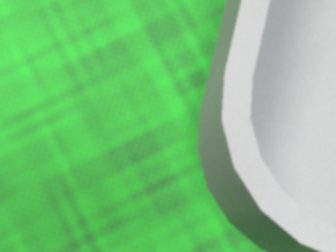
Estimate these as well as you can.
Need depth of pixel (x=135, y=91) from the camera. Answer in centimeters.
Looks like 14.2 centimeters.
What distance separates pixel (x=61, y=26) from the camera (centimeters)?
About 14.3 centimeters.
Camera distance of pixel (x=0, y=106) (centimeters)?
Close to 13.8 centimeters.
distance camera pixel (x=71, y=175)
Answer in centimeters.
It's 13.6 centimeters away.
